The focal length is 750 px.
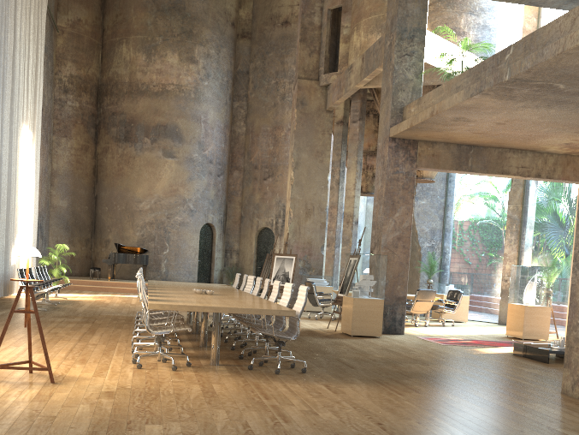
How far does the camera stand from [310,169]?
21827 mm

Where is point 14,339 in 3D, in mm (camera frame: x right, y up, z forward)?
(-3791, -1668, 10208)

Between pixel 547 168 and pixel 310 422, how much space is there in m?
11.3

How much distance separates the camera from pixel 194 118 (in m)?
28.0

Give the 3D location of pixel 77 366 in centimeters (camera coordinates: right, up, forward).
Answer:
(-233, -163, 810)

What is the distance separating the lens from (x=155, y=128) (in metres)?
27.5

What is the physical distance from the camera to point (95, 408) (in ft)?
19.5

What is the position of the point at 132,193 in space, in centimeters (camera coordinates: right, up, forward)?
(-568, 82, 2745)

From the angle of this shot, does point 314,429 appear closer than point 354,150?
Yes

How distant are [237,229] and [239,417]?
24.0 meters

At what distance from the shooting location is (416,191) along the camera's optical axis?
21.9m

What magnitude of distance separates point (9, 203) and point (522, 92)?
12283 millimetres

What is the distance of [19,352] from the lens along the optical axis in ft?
29.4

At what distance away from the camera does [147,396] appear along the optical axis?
260 inches

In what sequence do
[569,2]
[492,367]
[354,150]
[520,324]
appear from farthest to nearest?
1. [354,150]
2. [520,324]
3. [569,2]
4. [492,367]

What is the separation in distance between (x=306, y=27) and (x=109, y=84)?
939 cm

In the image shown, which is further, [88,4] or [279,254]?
[88,4]

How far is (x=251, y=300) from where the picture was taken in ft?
31.8

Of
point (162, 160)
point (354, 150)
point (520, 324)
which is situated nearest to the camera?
point (520, 324)

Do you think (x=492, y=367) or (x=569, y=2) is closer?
(x=492, y=367)

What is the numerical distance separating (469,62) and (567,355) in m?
10.9

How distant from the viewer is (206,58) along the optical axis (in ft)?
92.9

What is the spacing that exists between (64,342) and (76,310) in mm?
5896
